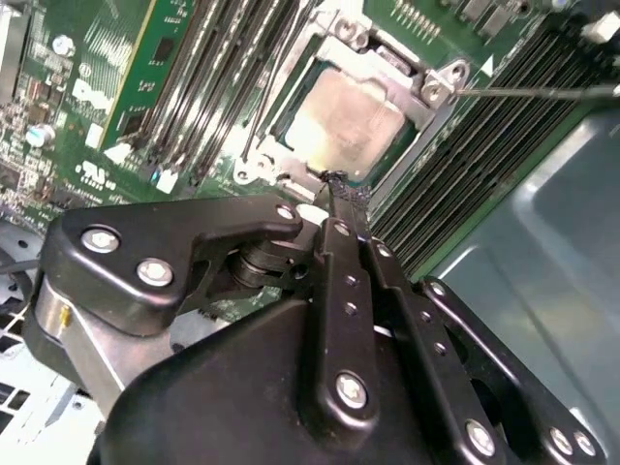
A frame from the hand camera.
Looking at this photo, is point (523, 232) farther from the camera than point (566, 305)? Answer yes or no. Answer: Yes.
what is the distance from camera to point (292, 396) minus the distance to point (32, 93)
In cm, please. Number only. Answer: -10.9
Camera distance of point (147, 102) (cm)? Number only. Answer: 16.2
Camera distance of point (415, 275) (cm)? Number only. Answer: 21.9
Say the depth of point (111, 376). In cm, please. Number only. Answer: 6.3
